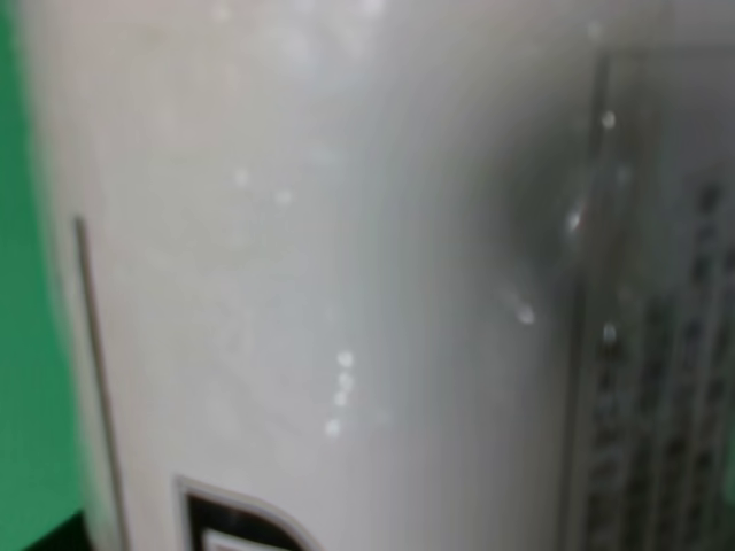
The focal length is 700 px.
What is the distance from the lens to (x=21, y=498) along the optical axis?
0.236m

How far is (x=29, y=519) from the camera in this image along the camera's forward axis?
0.775 feet

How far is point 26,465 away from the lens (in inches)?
9.26
